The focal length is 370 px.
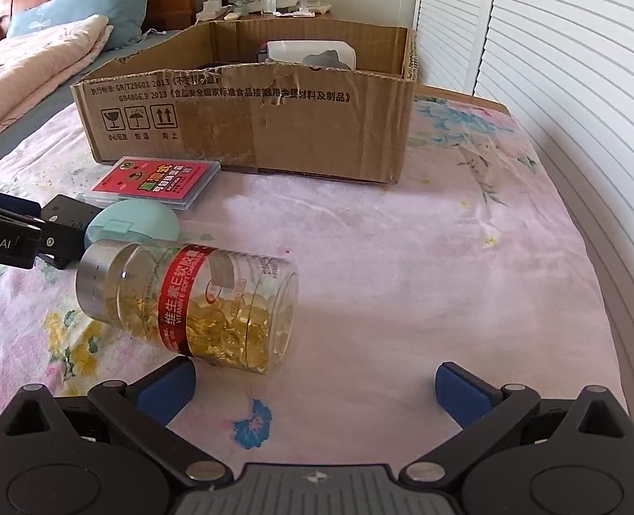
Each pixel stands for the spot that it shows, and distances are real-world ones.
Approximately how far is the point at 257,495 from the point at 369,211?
0.627 ft

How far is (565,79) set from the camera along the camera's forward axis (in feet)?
1.227

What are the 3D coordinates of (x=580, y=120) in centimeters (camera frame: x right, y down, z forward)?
(32.7, -17.6, 35.7)

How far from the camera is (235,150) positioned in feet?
0.796

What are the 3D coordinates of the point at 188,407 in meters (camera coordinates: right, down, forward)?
(-0.053, 0.061, 0.136)

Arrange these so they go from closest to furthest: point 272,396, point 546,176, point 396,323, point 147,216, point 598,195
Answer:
point 272,396, point 396,323, point 147,216, point 546,176, point 598,195

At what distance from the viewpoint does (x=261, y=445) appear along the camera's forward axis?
0.418 ft

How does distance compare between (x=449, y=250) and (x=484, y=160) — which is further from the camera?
(x=484, y=160)

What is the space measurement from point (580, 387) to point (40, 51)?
3.892 feet

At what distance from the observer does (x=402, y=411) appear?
0.137m

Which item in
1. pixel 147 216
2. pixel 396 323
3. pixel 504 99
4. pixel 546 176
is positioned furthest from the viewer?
pixel 504 99

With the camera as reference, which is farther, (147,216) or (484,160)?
(484,160)

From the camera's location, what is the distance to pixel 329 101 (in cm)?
20.6

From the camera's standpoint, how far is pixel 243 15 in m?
1.091

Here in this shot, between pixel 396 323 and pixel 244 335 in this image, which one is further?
pixel 396 323

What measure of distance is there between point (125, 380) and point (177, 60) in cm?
34.8

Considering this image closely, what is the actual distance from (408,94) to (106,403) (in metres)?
0.202

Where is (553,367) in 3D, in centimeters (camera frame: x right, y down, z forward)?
(11.2, 5.1, 14.5)

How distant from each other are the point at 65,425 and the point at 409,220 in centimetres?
20.2

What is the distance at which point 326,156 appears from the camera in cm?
23.3

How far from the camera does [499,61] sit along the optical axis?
55.4 cm

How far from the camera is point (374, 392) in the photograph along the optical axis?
0.143 meters

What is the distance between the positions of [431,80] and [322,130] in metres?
1.060
